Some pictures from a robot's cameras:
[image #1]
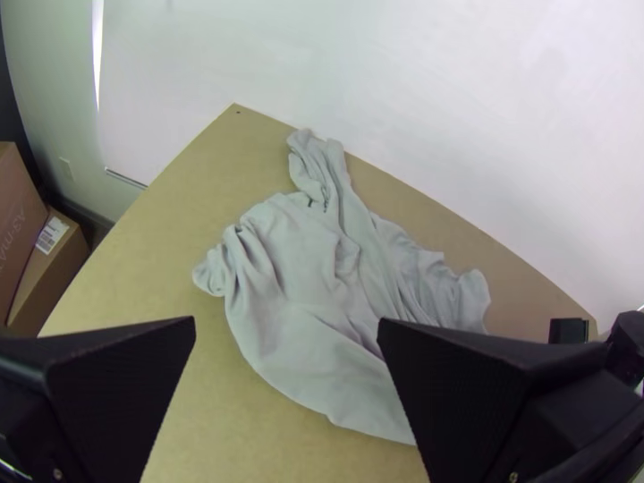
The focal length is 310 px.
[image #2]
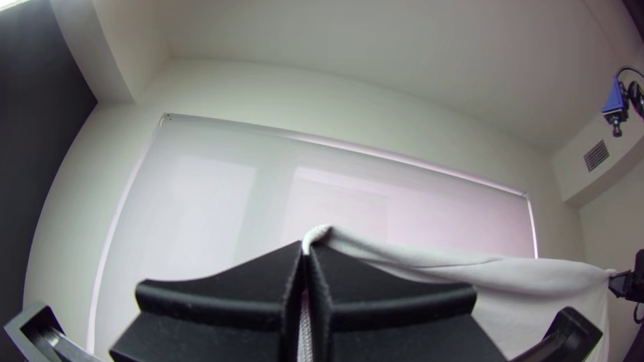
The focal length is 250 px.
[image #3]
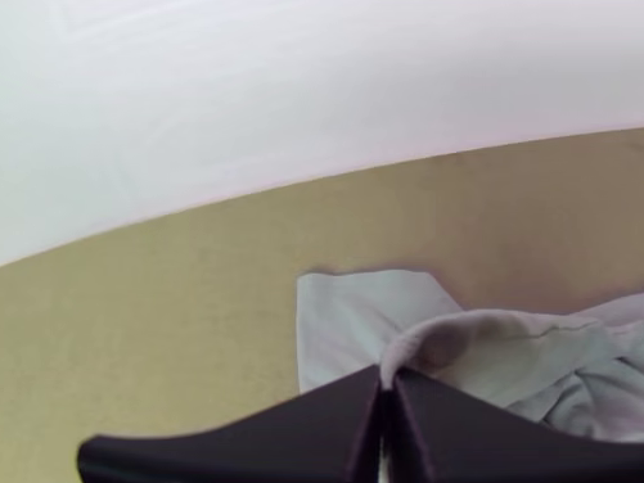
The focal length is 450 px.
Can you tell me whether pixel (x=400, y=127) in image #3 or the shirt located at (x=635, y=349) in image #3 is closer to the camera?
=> the shirt located at (x=635, y=349) in image #3
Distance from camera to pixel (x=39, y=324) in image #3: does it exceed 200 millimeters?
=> yep
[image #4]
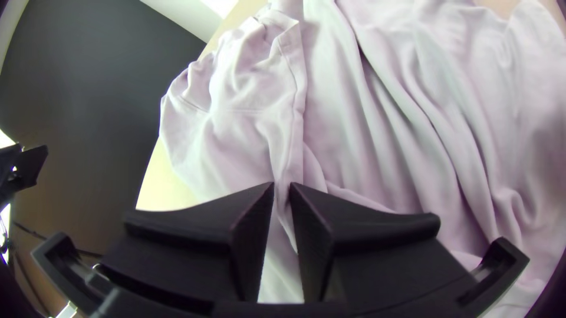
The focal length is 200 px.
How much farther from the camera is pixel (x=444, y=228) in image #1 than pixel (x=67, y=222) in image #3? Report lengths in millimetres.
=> 123 millimeters
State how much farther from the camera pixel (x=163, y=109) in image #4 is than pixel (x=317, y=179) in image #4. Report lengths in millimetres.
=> approximately 102 millimeters
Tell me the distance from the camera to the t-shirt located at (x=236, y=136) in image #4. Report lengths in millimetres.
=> approximately 154 millimeters
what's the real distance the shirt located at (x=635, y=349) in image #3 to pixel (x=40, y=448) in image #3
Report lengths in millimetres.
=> approximately 540 millimeters
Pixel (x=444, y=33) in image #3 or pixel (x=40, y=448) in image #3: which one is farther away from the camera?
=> pixel (x=444, y=33) in image #3
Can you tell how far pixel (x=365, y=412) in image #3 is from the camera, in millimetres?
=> approximately 68 millimeters
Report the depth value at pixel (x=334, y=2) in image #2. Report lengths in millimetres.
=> approximately 715 millimeters
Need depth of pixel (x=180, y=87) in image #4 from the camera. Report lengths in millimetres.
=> approximately 226 millimeters
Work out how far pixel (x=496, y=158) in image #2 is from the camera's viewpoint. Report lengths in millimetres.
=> approximately 958 millimeters
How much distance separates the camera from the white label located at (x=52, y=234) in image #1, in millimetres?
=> approximately 829 millimeters
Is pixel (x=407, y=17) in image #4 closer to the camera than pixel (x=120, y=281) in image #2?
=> yep
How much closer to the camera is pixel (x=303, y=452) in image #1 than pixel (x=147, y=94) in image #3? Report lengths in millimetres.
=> 103 millimeters
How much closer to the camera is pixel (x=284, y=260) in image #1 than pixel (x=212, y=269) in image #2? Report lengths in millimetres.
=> 284 millimeters
